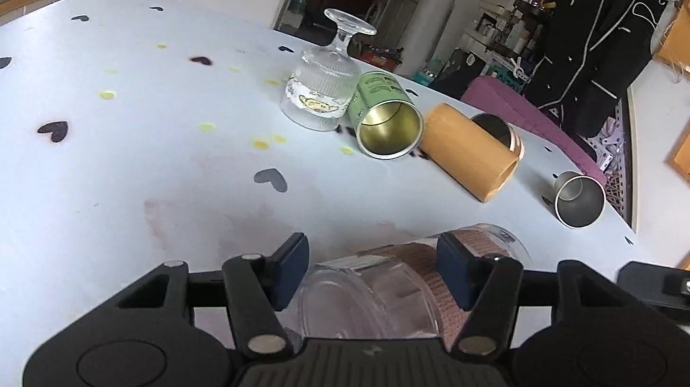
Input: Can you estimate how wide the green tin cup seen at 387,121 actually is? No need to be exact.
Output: Approximately 0.07 m.
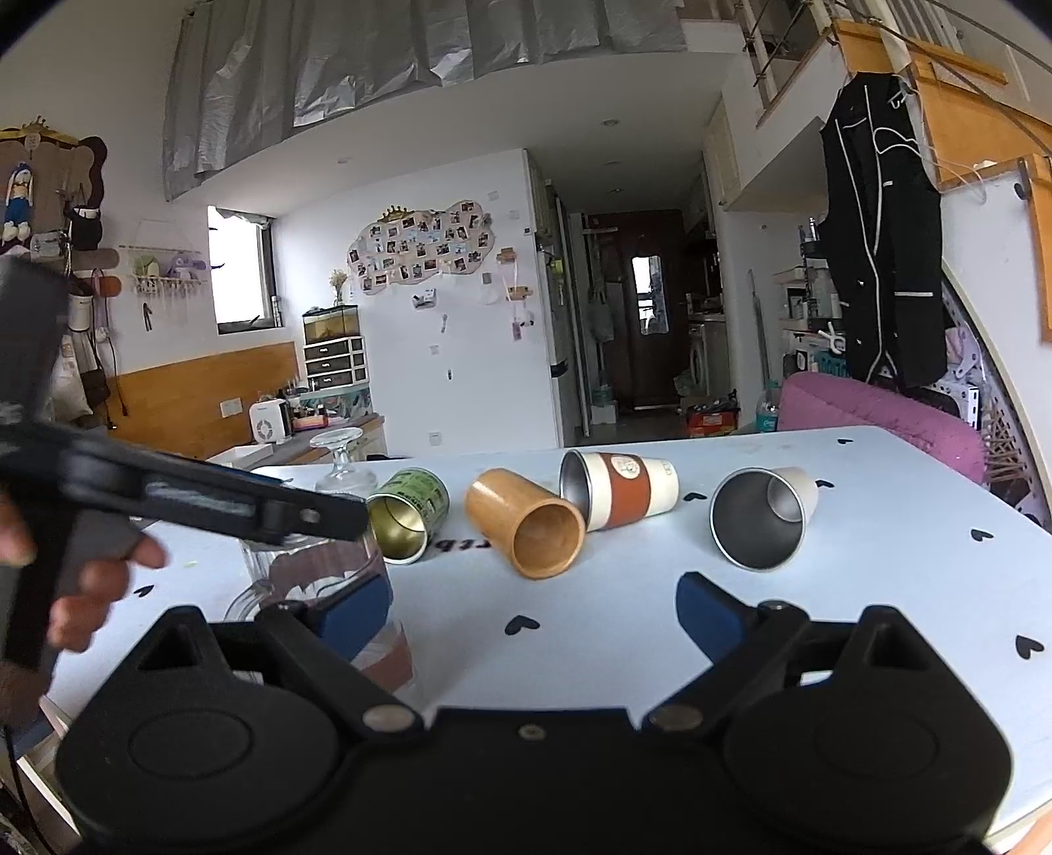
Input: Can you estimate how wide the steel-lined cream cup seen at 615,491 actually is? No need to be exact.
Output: Approximately 0.07 m.
